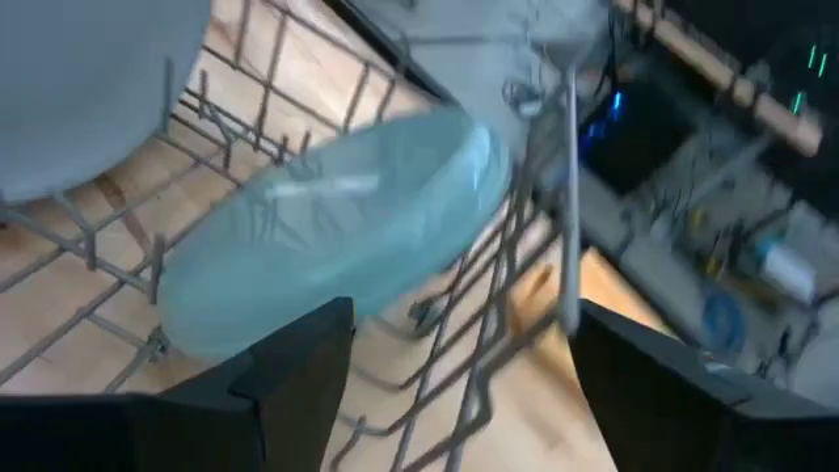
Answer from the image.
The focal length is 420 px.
Is the grey plate at (85, 47) located at the right of the gripper, in this picture? Return a boolean.
Answer:
false
Along the gripper's forward direction, how far do the fingertips have left to the grey plate at (85, 47)? Measure in inches. A rough figure will do.
Answer:
6 inches
